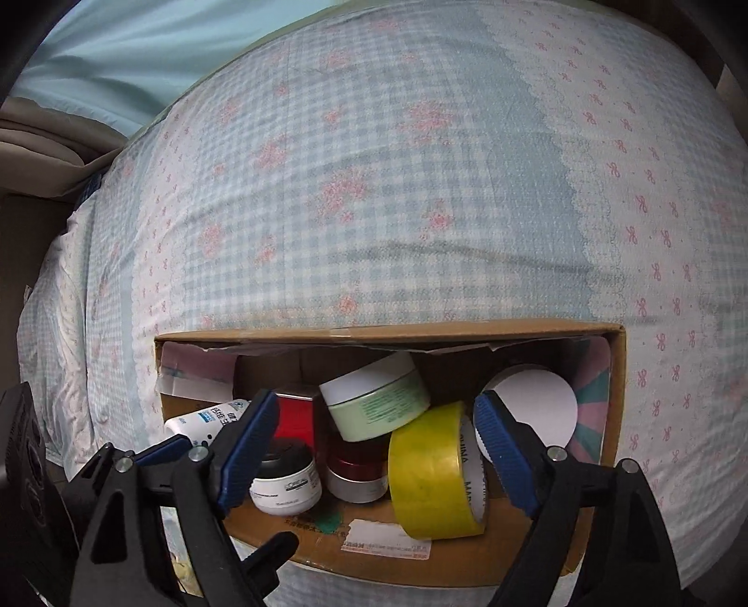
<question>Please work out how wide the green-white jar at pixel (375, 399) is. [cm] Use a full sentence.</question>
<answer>For the green-white jar at pixel (375, 399), the width is 4.3 centimeters.</answer>
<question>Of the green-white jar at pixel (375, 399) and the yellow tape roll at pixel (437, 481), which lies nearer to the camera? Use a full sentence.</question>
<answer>Looking at the green-white jar at pixel (375, 399) and the yellow tape roll at pixel (437, 481), the camera sits closer to the yellow tape roll.</answer>
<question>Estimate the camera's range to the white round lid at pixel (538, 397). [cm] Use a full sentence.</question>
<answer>In this image, the depth of the white round lid at pixel (538, 397) is roughly 14.4 centimeters.</answer>
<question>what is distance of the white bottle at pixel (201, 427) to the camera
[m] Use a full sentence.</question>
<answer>The z-distance from the camera to the white bottle at pixel (201, 427) is 0.166 meters.</answer>
